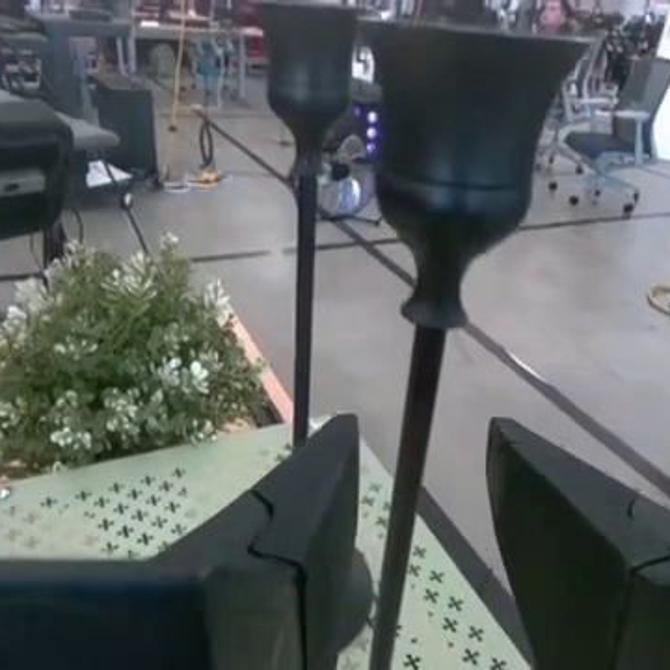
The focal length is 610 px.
Cropping away the half of the image with the part of the black candle stick holder near (468,80), which half would be kept, right or left?
Answer:
left
If a marble started at the small green potted plant near (116,378) and rolled straight toward the left edge of the photo, would it cross the photo's centre line?
Answer:
no
Sharing only one half of the picture, left or right, which half would mostly show the small green potted plant near (116,378)?
Answer:
left
